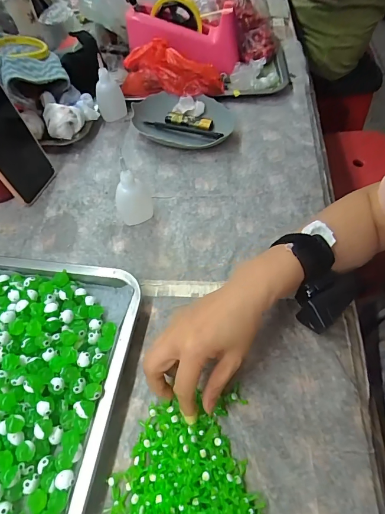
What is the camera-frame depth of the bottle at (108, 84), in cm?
54.8
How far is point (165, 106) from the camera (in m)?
0.52
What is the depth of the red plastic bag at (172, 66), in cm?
55.1
